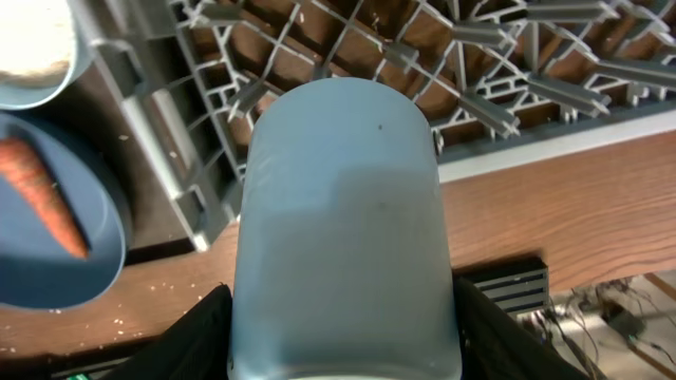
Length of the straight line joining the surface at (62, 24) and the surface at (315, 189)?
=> Somewhere around 11.3 inches.
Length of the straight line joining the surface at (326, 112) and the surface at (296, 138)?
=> Somewhere around 0.5 inches.
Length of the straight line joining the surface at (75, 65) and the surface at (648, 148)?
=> Somewhere around 18.8 inches.
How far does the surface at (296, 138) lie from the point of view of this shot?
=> I'd estimate 3.9 inches.
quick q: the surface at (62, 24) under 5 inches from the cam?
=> no
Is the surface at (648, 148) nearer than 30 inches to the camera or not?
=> yes
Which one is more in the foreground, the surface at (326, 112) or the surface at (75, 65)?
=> The surface at (326, 112) is closer.
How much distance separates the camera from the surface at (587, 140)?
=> I'd say 10.9 inches.
